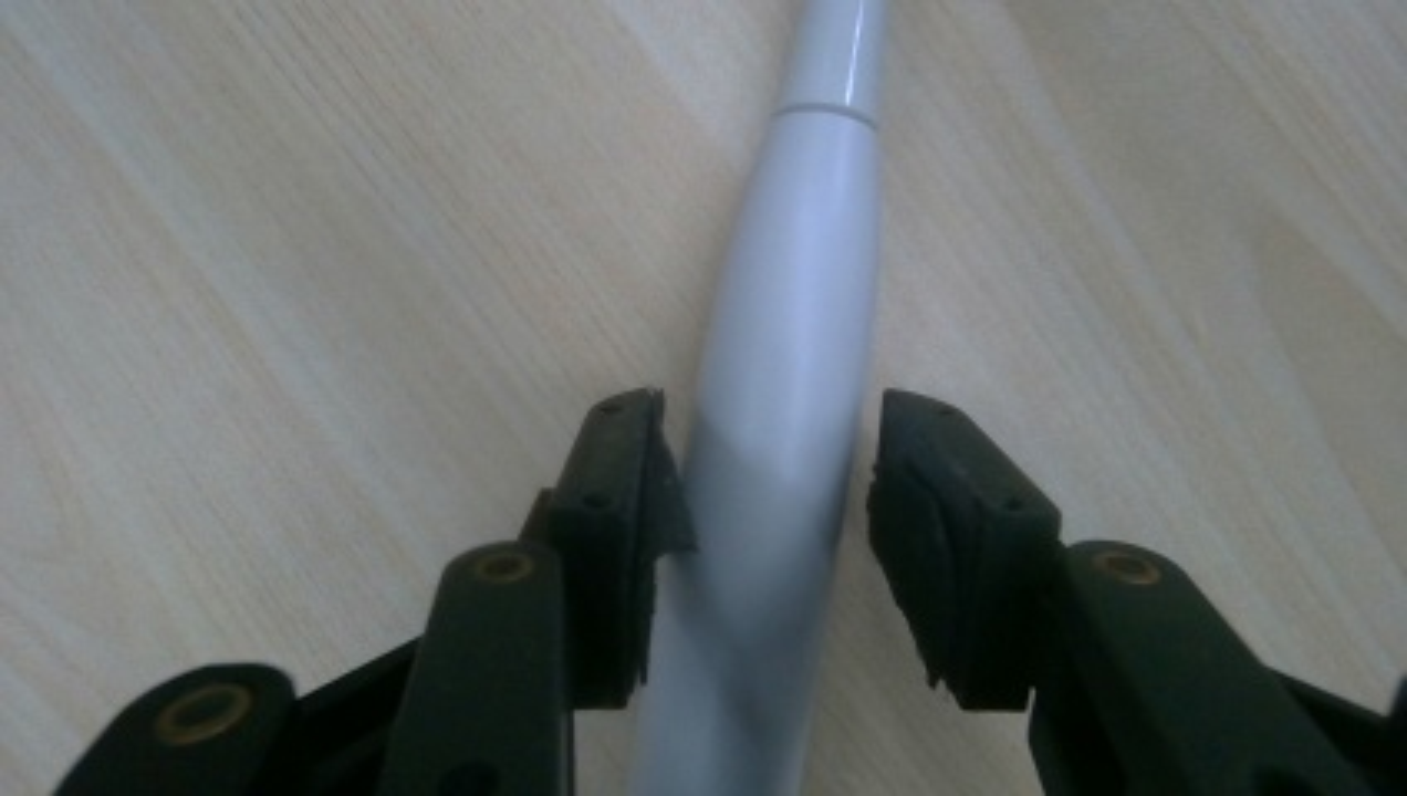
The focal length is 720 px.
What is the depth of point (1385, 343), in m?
0.126
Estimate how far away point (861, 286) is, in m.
0.092
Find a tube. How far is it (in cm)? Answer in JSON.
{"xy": [741, 621], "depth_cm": 8.8}
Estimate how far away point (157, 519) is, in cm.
12.4
